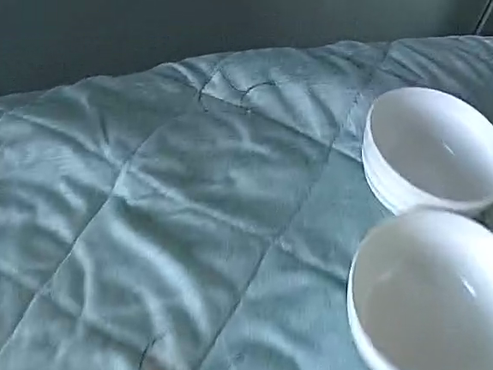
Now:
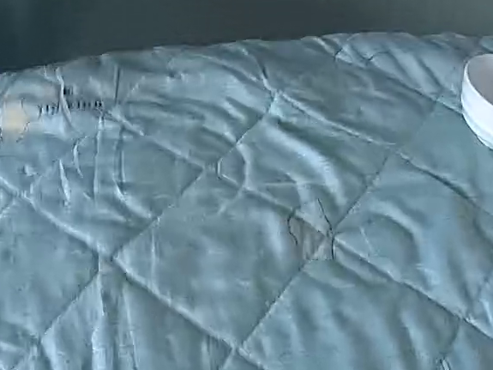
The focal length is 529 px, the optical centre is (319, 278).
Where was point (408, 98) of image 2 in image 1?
[295, 149]
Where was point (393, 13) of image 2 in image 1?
[283, 6]
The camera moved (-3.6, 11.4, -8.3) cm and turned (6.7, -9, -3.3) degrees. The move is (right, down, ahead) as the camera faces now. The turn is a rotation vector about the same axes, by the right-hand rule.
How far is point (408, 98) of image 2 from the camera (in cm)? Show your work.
Same point in image 1: (295, 149)
Lens distortion: too large to triangulate
Estimated depth ~ 44.7 cm
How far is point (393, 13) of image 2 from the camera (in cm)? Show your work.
Same point in image 1: (283, 6)
Lens distortion: too large to triangulate
Estimated depth ~ 60.4 cm
